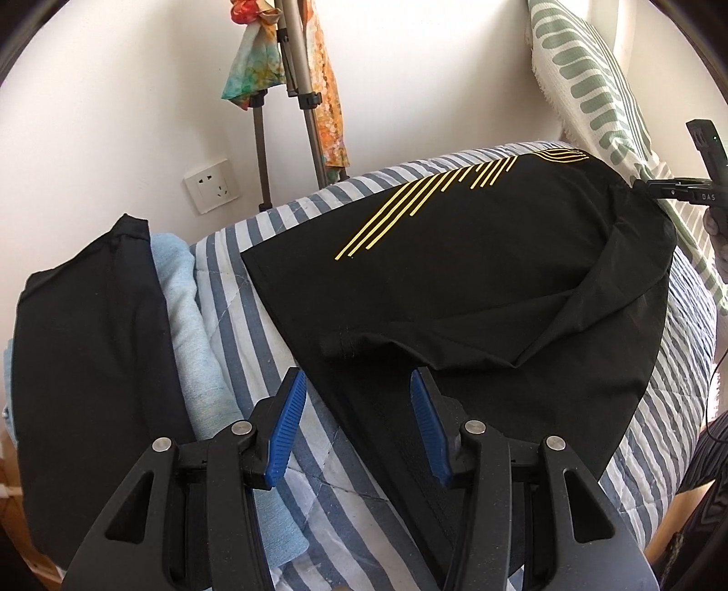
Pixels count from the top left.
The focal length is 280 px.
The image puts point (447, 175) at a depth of 9.5 inches.
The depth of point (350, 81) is 15.2 inches.
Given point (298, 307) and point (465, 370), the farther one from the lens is point (298, 307).
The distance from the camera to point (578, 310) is 5.4 inches.
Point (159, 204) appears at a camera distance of 15.0 inches.
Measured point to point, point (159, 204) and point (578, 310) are 22.7 inches apart.
